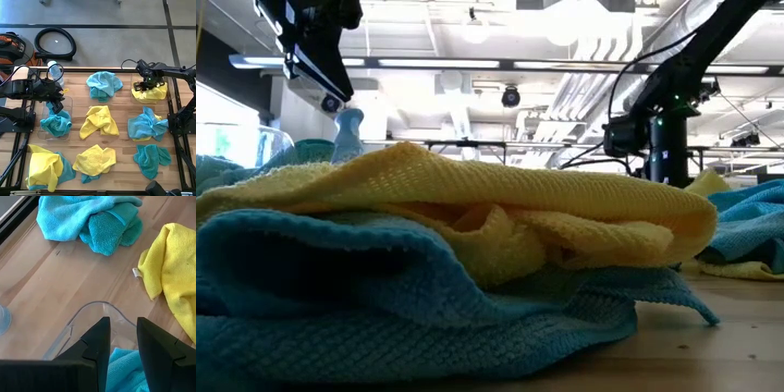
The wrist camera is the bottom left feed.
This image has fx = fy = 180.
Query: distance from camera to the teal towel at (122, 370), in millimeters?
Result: It's roughly 236 mm from the lens.
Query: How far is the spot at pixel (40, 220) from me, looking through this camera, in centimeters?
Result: Approximately 35 cm.
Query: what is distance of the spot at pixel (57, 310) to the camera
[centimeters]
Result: That's 32 cm.
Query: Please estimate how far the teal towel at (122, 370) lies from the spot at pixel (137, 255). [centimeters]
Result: Roughly 22 cm.
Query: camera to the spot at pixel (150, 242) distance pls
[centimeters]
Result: Estimated at 36 cm.
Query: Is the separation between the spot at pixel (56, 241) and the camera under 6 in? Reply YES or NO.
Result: NO.
